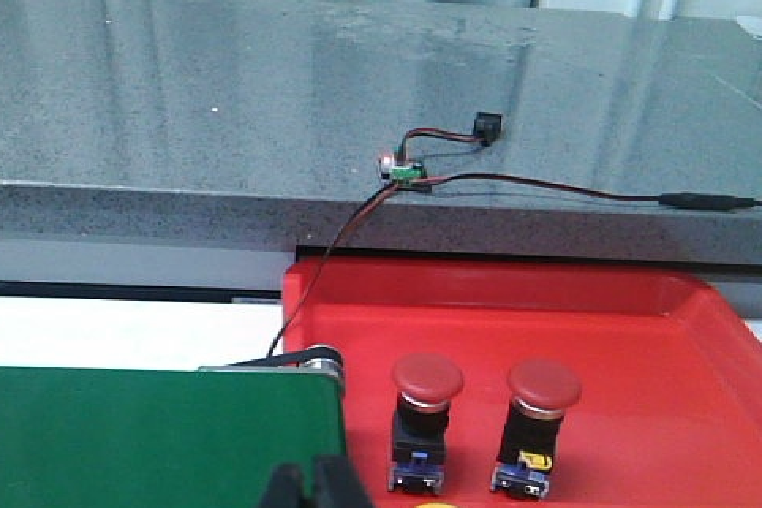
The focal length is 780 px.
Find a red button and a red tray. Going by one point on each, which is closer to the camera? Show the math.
Red button: at (429, 379), depth ≈ 41.1 cm
Red tray: at (690, 431), depth ≈ 50.7 cm
Comparison: 41.1 < 50.7
Closer to the camera: red button
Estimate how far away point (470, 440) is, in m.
0.485
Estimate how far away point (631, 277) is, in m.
0.593
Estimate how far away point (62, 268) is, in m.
0.590
